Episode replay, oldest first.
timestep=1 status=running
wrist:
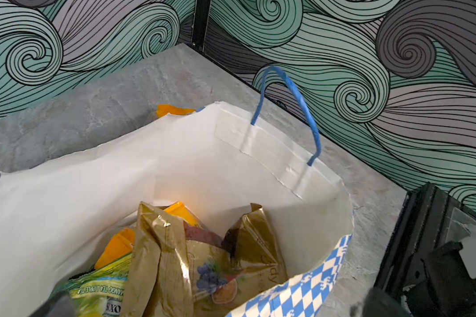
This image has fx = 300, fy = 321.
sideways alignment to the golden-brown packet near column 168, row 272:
4.6 cm left
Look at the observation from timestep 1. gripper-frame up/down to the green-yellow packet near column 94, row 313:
22.0 cm down
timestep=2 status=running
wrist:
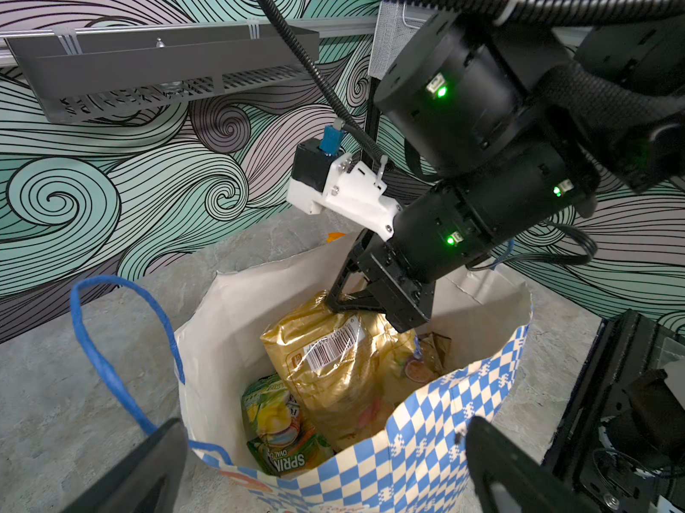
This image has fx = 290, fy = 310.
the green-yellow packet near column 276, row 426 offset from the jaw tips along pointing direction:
16.0 cm
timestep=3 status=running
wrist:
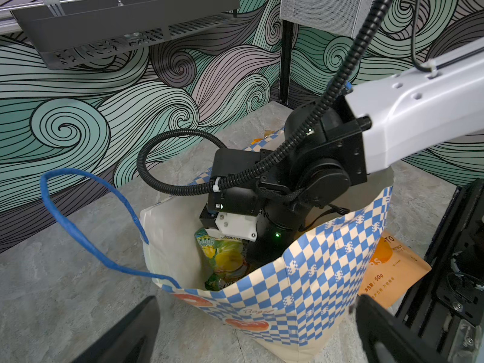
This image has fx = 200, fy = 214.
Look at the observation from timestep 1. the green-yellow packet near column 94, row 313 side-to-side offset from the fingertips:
13.1 cm left
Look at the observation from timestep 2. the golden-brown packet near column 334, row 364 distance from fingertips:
18.1 cm
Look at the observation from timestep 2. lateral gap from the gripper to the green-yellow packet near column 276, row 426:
5.3 cm left
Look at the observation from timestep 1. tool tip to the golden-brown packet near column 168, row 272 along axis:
14.1 cm
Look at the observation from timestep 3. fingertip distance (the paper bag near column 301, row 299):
11.3 cm
